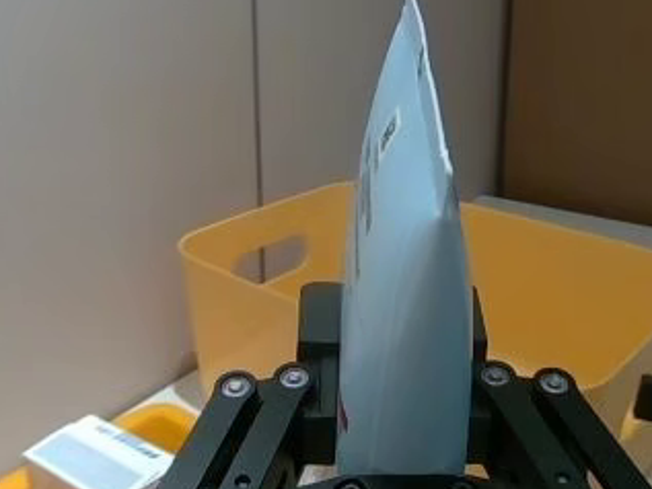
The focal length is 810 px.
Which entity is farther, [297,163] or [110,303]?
[297,163]

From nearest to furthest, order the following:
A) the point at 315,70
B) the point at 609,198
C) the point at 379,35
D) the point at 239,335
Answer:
the point at 239,335, the point at 315,70, the point at 379,35, the point at 609,198

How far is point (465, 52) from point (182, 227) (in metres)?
0.441

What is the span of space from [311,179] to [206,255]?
166 millimetres

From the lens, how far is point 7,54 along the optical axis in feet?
1.427

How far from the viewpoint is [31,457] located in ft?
1.156

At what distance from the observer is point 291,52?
63.2 centimetres

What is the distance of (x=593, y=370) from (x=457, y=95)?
0.401 metres

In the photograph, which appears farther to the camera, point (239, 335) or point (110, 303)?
point (110, 303)

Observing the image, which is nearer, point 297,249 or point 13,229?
point 13,229

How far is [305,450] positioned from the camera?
0.545ft

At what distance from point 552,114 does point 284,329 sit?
57.1 centimetres

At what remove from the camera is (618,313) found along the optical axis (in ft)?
1.809

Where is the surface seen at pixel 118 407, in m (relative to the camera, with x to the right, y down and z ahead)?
(-0.141, 0.110, 0.570)

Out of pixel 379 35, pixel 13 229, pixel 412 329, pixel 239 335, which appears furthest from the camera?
pixel 379 35

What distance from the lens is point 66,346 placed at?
521 mm

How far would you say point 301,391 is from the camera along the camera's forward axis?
0.541ft

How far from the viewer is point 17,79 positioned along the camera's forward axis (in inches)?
17.49

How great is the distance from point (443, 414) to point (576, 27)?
2.700 feet

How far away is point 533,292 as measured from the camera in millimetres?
590

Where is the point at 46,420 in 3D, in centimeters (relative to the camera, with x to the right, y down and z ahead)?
(-17.3, 10.8, 52.2)

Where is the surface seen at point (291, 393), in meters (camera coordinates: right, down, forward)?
(-0.007, 0.029, 0.164)

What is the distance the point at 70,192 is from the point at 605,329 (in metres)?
0.365
